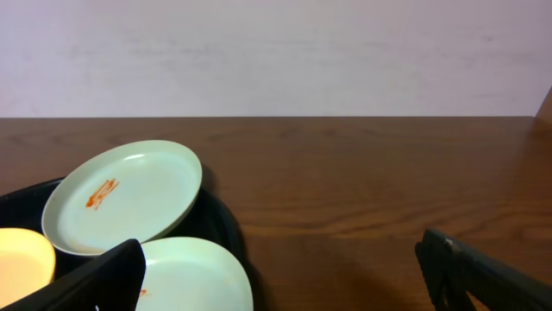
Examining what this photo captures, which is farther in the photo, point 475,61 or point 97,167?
point 475,61

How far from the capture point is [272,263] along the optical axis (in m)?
0.290

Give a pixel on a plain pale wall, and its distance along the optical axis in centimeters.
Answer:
[276, 52], 55.2 centimeters

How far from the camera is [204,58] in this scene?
0.557 meters

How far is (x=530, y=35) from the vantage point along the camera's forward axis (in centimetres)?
52.9

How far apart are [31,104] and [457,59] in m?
0.908

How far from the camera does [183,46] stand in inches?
21.49

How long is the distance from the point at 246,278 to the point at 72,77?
0.588 metres

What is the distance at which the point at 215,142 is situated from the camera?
524 millimetres

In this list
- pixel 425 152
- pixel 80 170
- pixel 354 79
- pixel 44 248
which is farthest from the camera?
pixel 354 79

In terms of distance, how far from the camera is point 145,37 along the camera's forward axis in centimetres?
53.7

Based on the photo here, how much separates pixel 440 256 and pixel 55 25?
2.294 feet

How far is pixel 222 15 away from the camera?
1.696 ft

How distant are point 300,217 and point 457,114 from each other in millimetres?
488

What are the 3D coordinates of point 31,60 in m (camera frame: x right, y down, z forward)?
(-0.490, -0.191, 0.561)

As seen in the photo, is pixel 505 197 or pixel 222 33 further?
pixel 222 33

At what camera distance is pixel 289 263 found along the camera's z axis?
28.9 centimetres

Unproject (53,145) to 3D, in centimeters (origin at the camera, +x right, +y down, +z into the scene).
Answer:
(-40.8, -1.6, 51.2)
